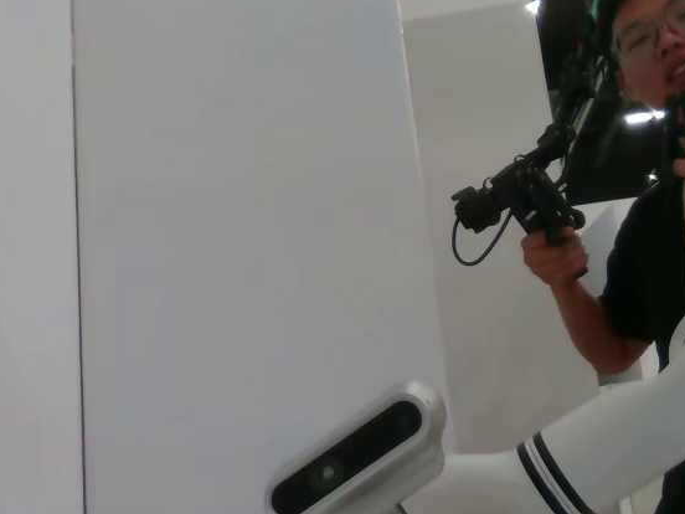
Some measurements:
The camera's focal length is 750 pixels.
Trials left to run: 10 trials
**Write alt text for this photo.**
A man in glasses and a dark top holds a black device beside a white robot arm and pale panels.

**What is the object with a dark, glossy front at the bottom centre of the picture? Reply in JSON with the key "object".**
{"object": "camera"}

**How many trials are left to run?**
There are 10 trials left to run.

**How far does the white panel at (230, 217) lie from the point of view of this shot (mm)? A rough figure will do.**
816 millimetres or so.

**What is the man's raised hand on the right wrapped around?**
A black handheld device's grip

